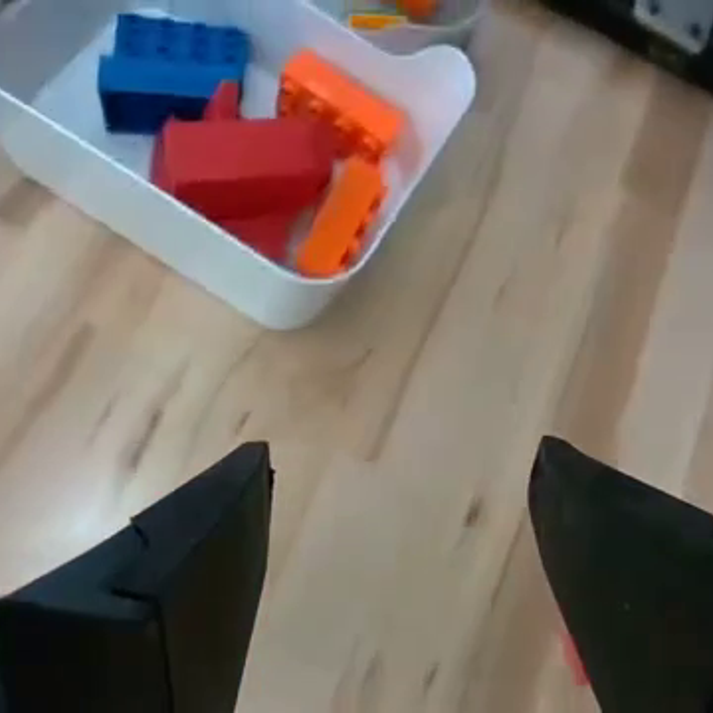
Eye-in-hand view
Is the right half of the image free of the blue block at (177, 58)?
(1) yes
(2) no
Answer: 1
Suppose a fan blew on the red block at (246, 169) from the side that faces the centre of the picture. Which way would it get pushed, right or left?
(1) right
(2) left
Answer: 2
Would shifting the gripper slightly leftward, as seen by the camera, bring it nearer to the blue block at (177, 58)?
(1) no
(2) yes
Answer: 2
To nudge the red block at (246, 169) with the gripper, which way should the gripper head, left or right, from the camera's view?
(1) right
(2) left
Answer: 2
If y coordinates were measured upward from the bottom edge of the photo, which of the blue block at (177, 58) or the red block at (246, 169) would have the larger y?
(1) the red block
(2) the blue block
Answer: 2
